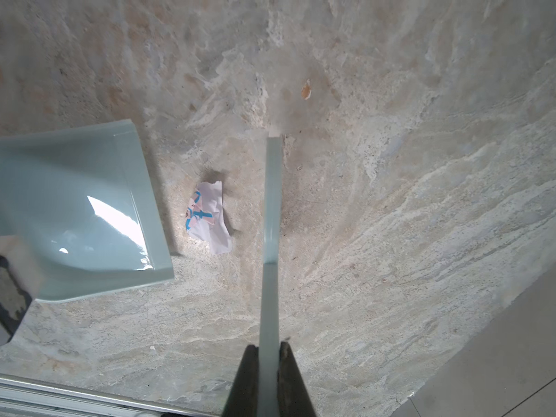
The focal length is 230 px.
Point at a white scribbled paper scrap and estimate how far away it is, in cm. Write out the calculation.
Location: (208, 220)
Edges: (200, 183), (211, 254)
Apparent size = √((211 − 200)² + (254 − 183)²) = 72 px
Physical size ≈ 6.7 cm
Distance from the camera = focal length × physical size / apparent size = 230 × 6.7 / 72 = 21.4 cm
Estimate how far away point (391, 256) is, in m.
0.247
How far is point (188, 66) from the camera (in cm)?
16.6
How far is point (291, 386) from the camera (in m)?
0.067
